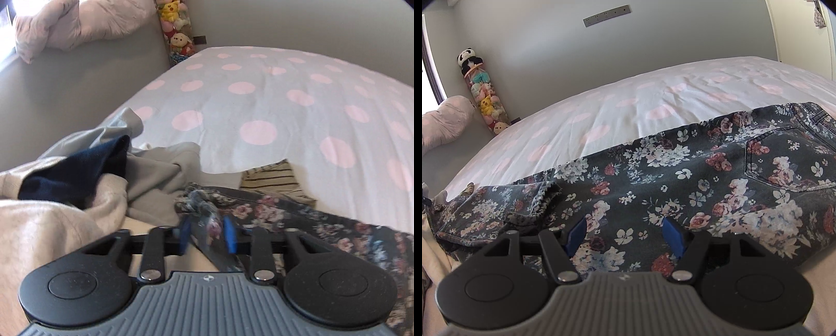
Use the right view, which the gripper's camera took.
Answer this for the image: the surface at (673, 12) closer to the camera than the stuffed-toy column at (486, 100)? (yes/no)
yes
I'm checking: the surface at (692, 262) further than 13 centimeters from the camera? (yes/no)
no
